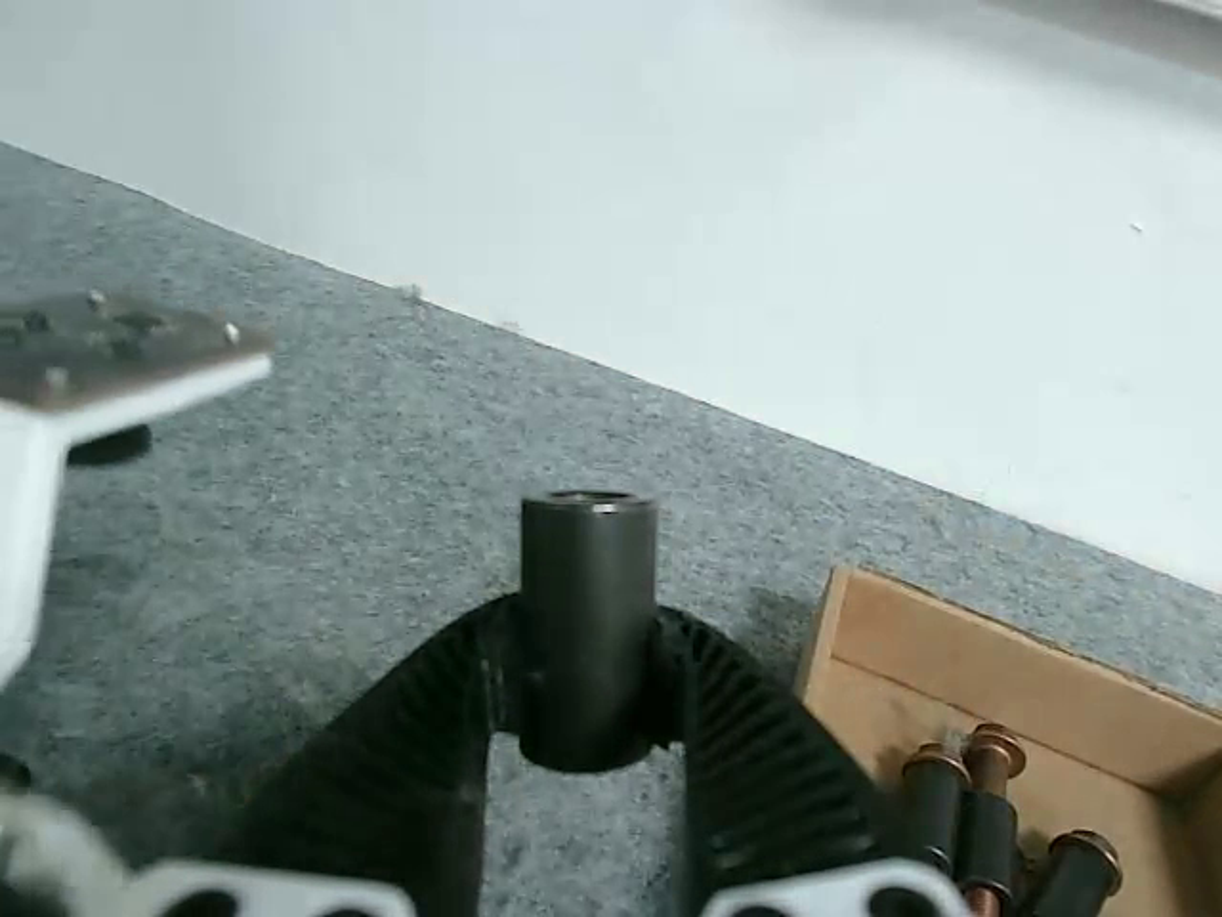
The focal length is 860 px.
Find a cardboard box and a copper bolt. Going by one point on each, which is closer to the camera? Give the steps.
Cardboard box: at (905, 667), depth ≈ 31.2 cm
Copper bolt: at (995, 759), depth ≈ 27.8 cm
Compare the depths: 27.8 < 31.2
Answer: copper bolt
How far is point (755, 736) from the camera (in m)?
0.098
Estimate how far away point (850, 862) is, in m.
0.079
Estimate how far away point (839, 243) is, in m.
0.418
